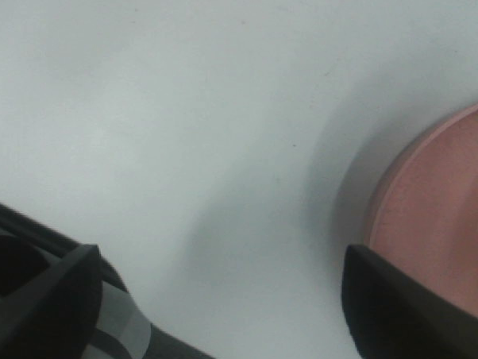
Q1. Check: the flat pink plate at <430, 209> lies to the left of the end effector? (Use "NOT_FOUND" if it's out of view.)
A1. No

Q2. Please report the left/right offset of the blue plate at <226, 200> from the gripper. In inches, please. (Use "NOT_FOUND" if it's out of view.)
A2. NOT_FOUND

